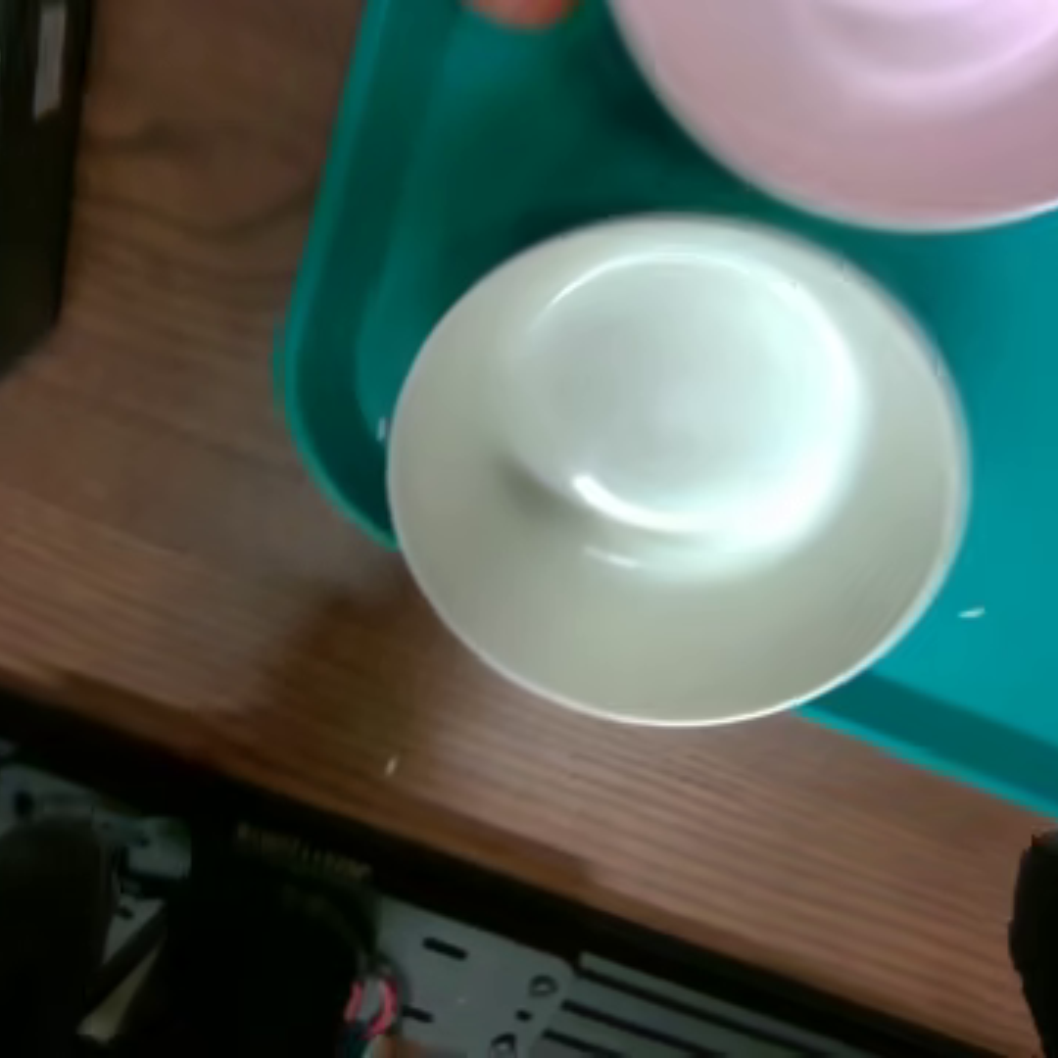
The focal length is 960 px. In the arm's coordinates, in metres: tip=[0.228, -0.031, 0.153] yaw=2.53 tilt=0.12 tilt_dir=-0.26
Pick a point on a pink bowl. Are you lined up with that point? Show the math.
Pink bowl: pixel (924, 116)
Where the gripper would land: (635, 365)
Error right in the image ≈ 0.054 m
Error up in the image ≈ 0.059 m
Image right, in the arm's axes = (cos(yaw), sin(yaw)) = (cos(2.53), sin(2.53)) = (-0.819, 0.574)
Image up, in the arm's axes = (-sin(yaw), cos(yaw)) = (-0.574, -0.819)
Move = error right × image right + error up × image up = 0.054 × (-0.819, 0.574) + 0.059 × (-0.574, -0.819) = (-0.078, -0.017) m
Goal = tip + move = (0.228, -0.031) + (-0.078, -0.017) = (0.150, -0.048) m
Distance to move = √((-0.078)² + (-0.017)²) = 0.080 m
Lined up (within 0.02 m)? 0.080 ≥ 0.02, so no
